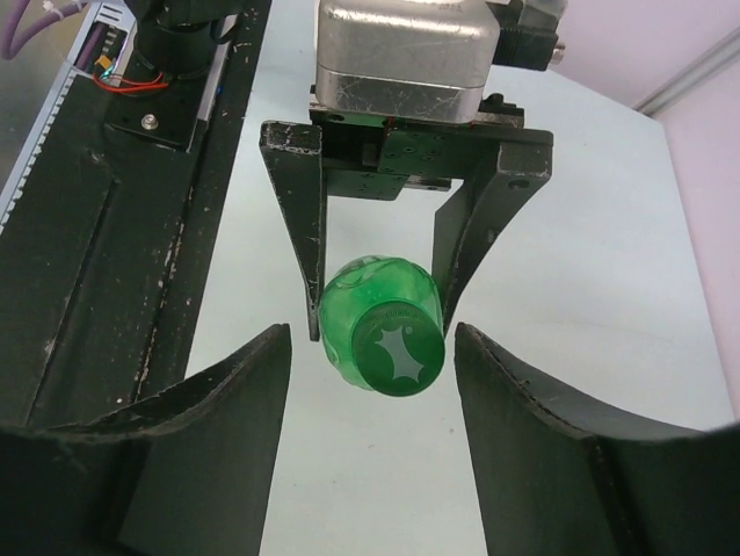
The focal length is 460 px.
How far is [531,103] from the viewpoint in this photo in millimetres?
679

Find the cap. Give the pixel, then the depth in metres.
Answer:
(403, 351), 0.144 metres

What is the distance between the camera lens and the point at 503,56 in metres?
0.115

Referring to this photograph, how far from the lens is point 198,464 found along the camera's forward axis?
0.237ft

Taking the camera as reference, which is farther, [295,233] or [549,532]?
[295,233]

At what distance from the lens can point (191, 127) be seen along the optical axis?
1.430 ft

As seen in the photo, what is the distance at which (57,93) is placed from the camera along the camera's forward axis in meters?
0.400

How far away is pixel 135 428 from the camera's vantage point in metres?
0.067

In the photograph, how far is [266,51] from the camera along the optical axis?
0.517 meters

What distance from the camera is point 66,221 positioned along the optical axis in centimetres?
36.3

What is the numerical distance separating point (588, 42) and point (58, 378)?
0.853 m

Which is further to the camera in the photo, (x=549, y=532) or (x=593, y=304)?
(x=593, y=304)

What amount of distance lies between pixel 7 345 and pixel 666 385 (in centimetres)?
69.4

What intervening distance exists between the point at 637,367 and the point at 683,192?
372 millimetres

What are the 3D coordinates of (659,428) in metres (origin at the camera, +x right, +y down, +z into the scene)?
(0.044, 0.023, 0.067)

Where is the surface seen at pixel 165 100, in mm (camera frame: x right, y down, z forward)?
(-196, -170, 434)

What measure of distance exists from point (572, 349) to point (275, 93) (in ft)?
1.476

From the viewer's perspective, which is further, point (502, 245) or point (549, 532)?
point (502, 245)
